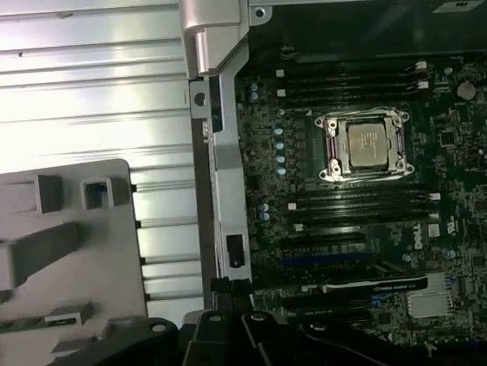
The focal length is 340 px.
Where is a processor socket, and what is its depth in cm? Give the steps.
Pixel: (364, 140)
Edges: (327, 148), (403, 142)
Apparent span = √((403 − 327)² + (148 − 142)²) = 76 px
Real span ≈ 8.2 cm
Depth = focal length × real span / apparent span = 340 × 8.2 / 76 = 36.7 cm
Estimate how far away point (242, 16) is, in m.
0.21
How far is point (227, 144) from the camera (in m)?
0.22
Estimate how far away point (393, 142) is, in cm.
35.7
